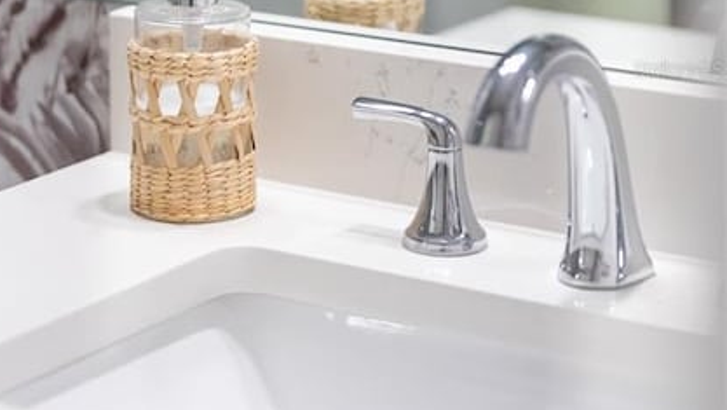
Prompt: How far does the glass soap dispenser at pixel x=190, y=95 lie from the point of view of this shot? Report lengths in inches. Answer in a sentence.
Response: From the lens, the glass soap dispenser at pixel x=190, y=95 is about 68.1 inches away.

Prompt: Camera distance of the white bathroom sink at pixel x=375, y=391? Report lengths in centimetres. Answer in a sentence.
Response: Along the camera's viewing axis, the white bathroom sink at pixel x=375, y=391 is 162.5 centimetres out.

